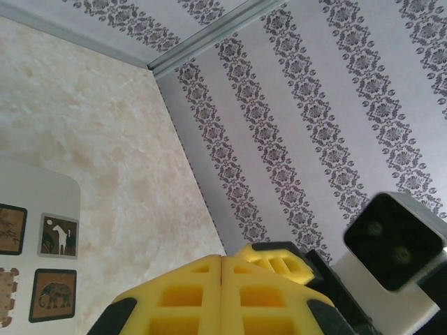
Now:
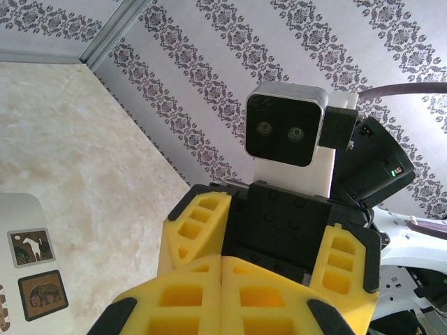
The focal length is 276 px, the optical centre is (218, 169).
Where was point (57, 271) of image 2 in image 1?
[75, 272]
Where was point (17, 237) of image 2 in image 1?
[50, 222]
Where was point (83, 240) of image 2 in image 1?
[100, 242]
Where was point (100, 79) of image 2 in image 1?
[159, 88]
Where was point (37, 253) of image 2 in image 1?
[62, 245]
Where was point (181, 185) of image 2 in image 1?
[204, 214]
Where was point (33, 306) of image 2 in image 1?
[41, 305]
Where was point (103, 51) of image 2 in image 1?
[171, 64]
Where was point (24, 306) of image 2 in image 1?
[31, 303]
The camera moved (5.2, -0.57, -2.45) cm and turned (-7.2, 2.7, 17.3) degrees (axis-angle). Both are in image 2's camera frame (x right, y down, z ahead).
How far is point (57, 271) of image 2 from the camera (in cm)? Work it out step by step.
In image 1: (75, 272)
Lens distortion: small
Without the rotation = (75, 272) rotated by (7.2, -2.7, -17.3) degrees = (97, 275)
Shift in x = 97 - 57 = 40 px
Pixels from centre = 97 - 218 = -121 px
Depth = (focal length * move right - pixels from centre * move ahead) / shift = (276 * 5.2 - (-121) * (-2.45)) / 40 = (1435.2 - 296.45) / 40 = 1138.75 / 40 = 28.5 cm
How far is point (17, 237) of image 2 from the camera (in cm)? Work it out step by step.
In image 1: (50, 222)
Lens distortion: small
Without the rotation = (50, 222) rotated by (7.2, -2.7, -17.3) degrees = (55, 237)
Shift in x = 55 - 17 = 38 px
Pixels from centre = 55 - 218 = -163 px
Depth = (focal length * move right - pixels from centre * move ahead) / shift = (276 * 5.2 - (-163) * (-2.45)) / 38 = (1435.2 - 399.35) / 38 = 1035.85 / 38 = 27.3 cm
